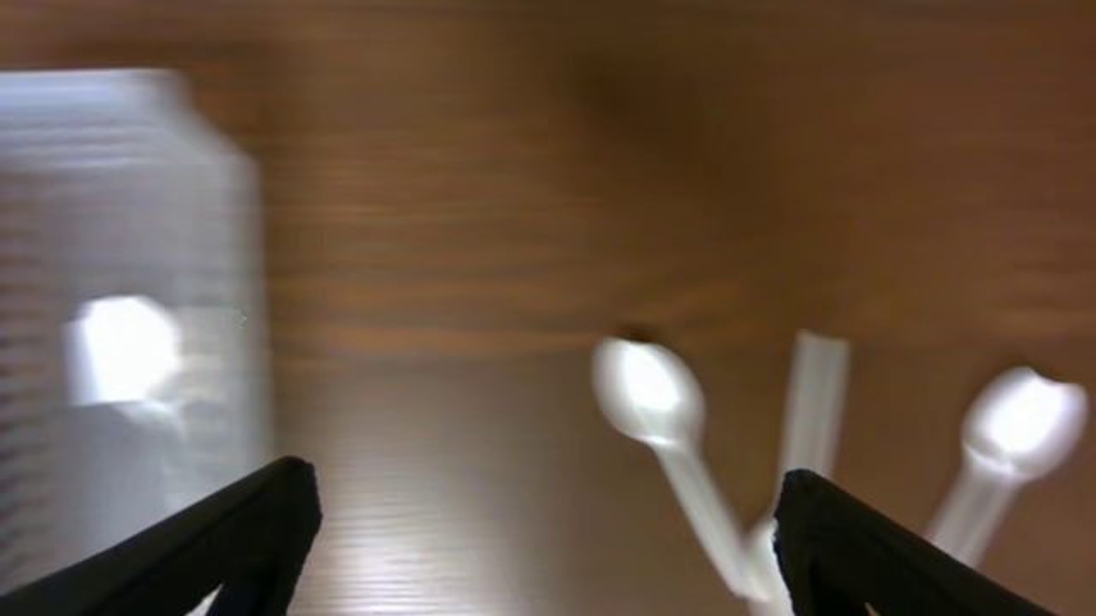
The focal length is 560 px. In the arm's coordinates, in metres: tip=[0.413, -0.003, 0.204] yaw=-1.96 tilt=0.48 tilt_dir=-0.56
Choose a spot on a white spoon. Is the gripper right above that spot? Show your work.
White spoon: at (644, 384)
Where the gripper would land: (509, 385)
Offset right in the image: about 0.076 m
Offset up in the image: about 0.001 m
Image right, in the arm's axes = (cos(yaw), sin(yaw)) = (cos(-1.96), sin(-1.96)) = (-0.379, -0.925)
Image up, in the arm's axes = (-sin(yaw), cos(yaw)) = (0.925, -0.379)
Move = offset right * image right + offset up * image up = 0.076 * (-0.379, -0.925) + 0.001 * (0.925, -0.379) = (-0.028, -0.071) m
Target = tip + move = (0.413, -0.003) + (-0.028, -0.071) = (0.385, -0.074) m
Length of the move = sqrt((-0.028)^2 + (-0.071)^2) = 0.076 m
Lined up (within 0.02 m)? 0.076 >= 0.02, so no
